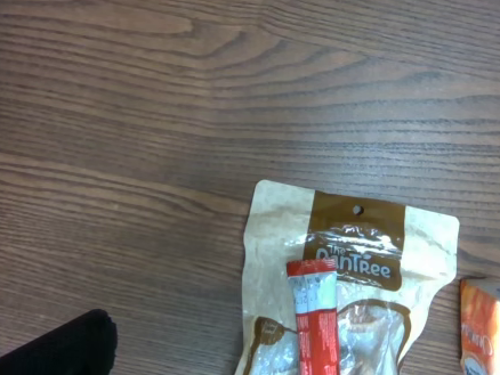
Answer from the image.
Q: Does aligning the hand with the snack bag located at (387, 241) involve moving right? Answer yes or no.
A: yes
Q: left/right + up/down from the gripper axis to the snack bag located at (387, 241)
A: 5.8 centimetres right / 7.1 centimetres down
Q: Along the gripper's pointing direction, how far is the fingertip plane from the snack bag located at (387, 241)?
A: 15.5 centimetres
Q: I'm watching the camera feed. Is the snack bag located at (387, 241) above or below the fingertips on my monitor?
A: above
